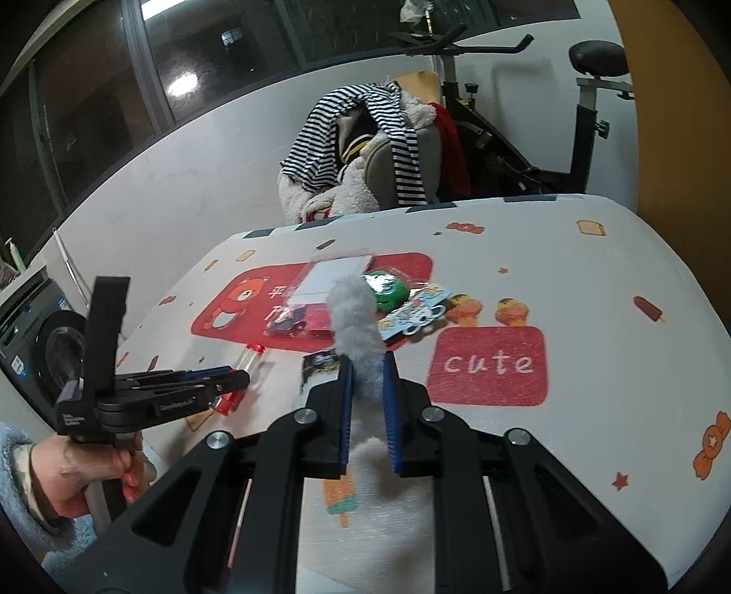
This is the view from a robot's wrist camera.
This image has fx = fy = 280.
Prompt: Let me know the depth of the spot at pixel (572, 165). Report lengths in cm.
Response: Approximately 60.3 centimetres

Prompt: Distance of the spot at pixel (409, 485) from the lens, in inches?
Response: Approximately 5.6 inches

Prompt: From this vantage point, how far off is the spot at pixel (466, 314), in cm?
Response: Approximately 24.7 centimetres

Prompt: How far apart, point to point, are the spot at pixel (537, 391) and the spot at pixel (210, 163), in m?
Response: Approximately 1.264 metres

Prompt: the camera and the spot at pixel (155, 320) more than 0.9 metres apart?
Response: No

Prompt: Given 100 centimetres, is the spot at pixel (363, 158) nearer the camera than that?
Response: Yes

